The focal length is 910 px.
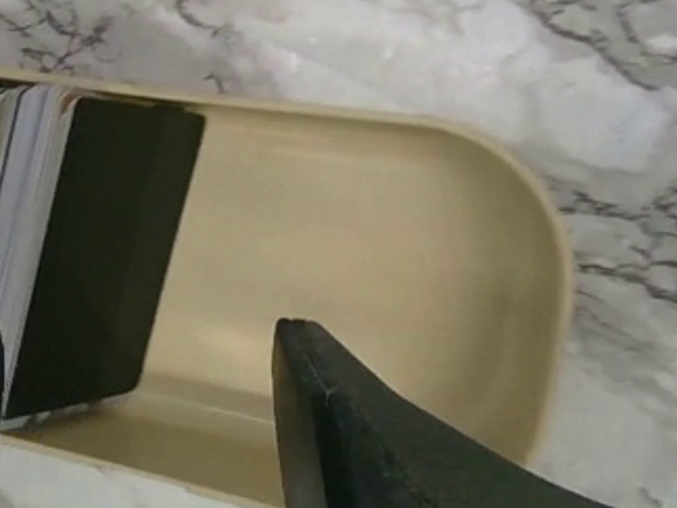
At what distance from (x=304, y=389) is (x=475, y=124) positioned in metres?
0.147

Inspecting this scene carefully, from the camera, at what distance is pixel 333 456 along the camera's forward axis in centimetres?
9.9

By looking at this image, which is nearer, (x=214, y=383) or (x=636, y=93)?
(x=636, y=93)

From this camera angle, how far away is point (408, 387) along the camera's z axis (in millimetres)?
261

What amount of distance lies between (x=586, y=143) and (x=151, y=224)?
0.117m

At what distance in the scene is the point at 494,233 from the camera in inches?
9.90

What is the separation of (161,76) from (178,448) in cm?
10.9

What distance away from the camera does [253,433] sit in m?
0.269

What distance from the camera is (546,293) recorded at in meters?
0.250

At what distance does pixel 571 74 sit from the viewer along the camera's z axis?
0.243 m

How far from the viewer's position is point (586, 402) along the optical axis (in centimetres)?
25.4

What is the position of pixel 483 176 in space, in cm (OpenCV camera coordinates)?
(3.7, -2.1, 24.9)

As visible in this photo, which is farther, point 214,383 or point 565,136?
point 214,383

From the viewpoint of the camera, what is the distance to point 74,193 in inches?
8.58

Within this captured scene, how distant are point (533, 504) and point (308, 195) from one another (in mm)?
185

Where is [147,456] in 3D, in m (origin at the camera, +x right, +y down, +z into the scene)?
(-0.054, 0.057, 0.251)

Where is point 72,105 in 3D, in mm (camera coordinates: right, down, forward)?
(-64, -36, 209)

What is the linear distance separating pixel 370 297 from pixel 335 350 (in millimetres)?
131

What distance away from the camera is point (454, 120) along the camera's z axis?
24.9 cm

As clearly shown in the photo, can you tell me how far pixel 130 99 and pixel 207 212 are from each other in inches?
1.76

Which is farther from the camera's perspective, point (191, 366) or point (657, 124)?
point (191, 366)
